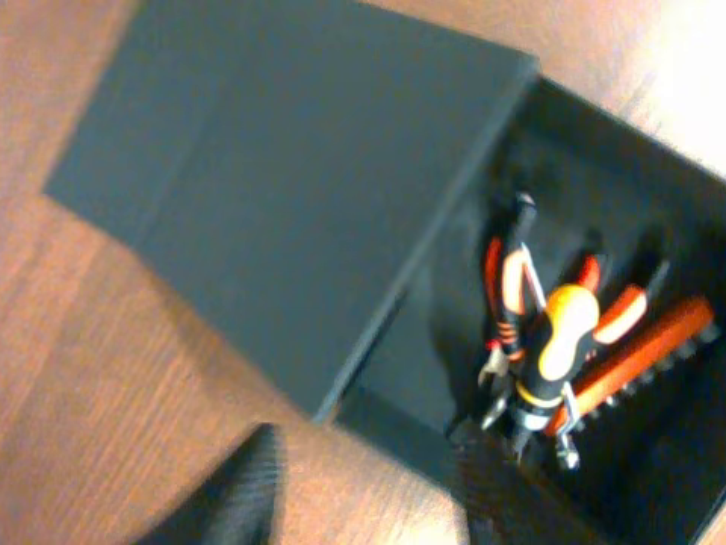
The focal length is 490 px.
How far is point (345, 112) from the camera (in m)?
0.26
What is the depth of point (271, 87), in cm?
29.4
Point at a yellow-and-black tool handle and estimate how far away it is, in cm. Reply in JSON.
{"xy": [567, 320], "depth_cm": 24.8}
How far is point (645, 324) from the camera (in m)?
0.30
